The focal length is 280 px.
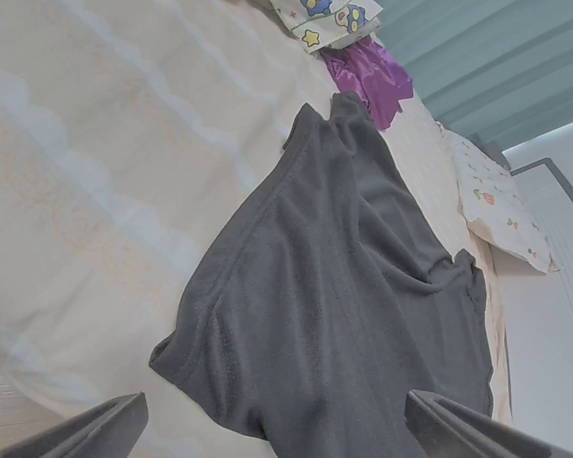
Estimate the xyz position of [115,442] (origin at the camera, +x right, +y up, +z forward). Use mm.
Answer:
(-49, -61, 59)

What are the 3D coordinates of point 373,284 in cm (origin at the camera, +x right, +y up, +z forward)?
(7.0, -4.4, 21.9)

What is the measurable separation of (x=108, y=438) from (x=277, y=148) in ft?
0.653

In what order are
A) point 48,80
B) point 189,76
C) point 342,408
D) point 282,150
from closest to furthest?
point 48,80, point 342,408, point 189,76, point 282,150

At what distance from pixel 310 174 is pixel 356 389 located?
149 mm

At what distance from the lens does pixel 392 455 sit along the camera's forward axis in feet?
0.559

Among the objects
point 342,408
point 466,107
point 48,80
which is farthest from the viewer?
point 466,107

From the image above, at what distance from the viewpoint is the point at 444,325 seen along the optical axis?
0.343 m

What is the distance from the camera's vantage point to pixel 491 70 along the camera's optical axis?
122.5 centimetres

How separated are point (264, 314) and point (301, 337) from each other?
0.028 metres

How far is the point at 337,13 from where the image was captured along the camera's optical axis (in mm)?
308

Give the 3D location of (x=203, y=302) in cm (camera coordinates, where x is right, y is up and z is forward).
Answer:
(-3.6, -3.2, 11.7)

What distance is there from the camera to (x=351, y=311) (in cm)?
18.5

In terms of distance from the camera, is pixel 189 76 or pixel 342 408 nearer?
pixel 342 408

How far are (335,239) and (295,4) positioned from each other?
297 mm

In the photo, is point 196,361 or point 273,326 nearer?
point 196,361

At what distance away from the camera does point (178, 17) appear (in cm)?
18.9

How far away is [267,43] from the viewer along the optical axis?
0.273 m

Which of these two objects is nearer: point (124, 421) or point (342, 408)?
point (124, 421)

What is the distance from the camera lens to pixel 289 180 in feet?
0.601

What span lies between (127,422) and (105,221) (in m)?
0.078

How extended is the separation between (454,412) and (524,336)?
90.5 centimetres

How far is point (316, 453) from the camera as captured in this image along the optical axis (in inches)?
4.94
